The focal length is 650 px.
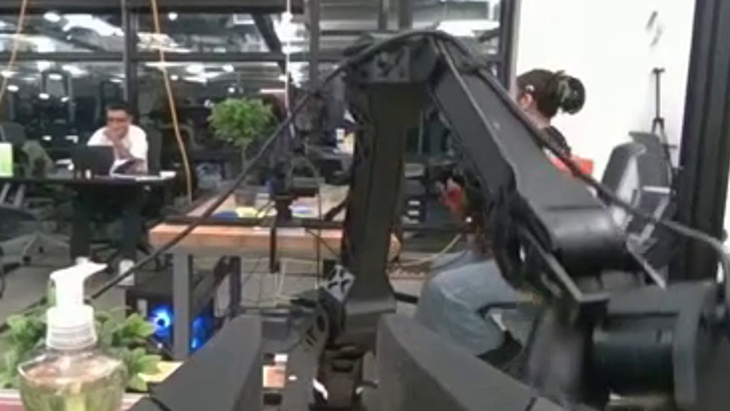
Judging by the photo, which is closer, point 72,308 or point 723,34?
point 72,308

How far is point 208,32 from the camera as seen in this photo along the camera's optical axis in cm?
462.1

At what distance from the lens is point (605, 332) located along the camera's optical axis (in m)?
0.408

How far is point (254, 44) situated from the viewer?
4.655 meters

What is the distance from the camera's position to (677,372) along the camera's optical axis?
1.267ft

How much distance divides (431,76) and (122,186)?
3818 mm

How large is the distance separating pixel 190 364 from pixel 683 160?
71.4 centimetres

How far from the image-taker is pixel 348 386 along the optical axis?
2.319 feet

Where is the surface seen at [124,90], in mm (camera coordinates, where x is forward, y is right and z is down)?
(4567, -1768, -844)

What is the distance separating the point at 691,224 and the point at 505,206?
334 mm

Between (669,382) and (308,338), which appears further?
(308,338)

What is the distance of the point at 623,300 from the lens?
0.405m

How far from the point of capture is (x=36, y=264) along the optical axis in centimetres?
440.2

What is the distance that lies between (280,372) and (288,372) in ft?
0.159

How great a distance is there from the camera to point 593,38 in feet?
14.089

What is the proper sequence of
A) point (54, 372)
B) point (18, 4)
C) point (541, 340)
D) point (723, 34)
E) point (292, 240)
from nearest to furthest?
point (54, 372)
point (541, 340)
point (723, 34)
point (292, 240)
point (18, 4)

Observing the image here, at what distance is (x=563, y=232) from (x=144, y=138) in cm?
413.1

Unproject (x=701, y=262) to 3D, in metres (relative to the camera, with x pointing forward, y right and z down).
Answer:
(0.703, 0.333, 0.059)

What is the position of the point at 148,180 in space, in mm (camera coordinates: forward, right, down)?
(3963, -1381, -160)

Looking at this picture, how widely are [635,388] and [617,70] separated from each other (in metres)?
4.145

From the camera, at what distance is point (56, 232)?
4.348 m

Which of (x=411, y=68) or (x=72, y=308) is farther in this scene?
(x=411, y=68)

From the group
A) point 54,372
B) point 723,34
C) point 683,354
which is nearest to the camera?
point 54,372
